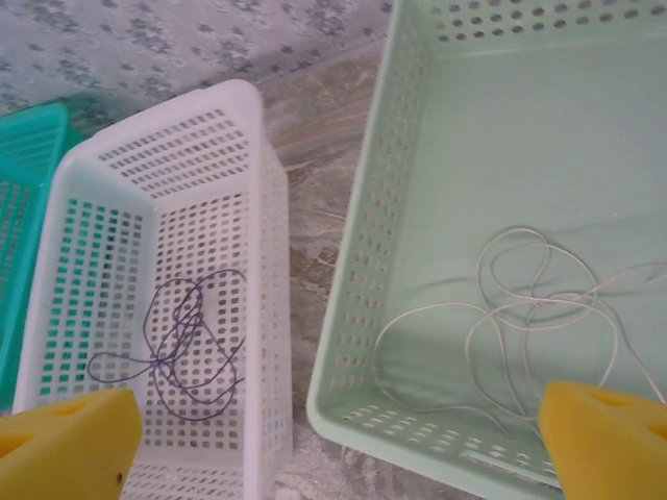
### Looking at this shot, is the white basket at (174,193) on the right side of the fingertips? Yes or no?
no

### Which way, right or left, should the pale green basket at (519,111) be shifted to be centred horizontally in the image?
left

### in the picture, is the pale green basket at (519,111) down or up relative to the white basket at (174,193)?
up

